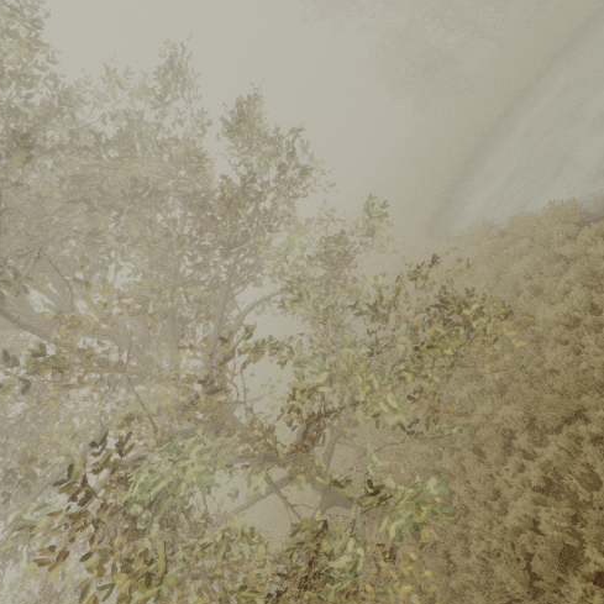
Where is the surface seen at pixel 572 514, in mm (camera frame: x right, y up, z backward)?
(4392, -3448, -6554)

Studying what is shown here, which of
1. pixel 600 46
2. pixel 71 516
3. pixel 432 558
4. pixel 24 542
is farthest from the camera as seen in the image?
pixel 600 46

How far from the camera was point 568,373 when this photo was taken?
310 inches

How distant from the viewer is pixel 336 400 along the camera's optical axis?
602 cm

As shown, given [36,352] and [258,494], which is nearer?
[36,352]

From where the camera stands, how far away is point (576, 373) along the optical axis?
7.92m

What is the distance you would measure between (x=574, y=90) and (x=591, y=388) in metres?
14.9

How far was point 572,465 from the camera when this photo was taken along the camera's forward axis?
23.2 feet

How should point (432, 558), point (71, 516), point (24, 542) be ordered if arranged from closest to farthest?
point (71, 516)
point (24, 542)
point (432, 558)

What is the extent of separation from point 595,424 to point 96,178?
9.79 metres

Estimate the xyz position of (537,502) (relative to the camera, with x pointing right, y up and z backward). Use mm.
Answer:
(4120, -3494, -7040)

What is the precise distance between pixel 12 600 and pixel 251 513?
9.55 m

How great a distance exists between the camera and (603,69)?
51.0 feet

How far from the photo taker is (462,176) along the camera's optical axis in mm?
20824

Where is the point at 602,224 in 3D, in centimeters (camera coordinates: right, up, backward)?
(728, 190, -968)

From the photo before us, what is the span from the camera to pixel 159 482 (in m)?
3.24

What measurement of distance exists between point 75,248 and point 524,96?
2255 centimetres

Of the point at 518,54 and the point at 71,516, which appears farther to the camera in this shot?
the point at 518,54

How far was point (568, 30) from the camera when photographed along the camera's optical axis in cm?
2024

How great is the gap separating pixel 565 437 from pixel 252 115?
847 centimetres

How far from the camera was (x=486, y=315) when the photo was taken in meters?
6.83

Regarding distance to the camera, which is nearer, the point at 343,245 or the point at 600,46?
the point at 343,245

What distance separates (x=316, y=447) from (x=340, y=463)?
1.19m
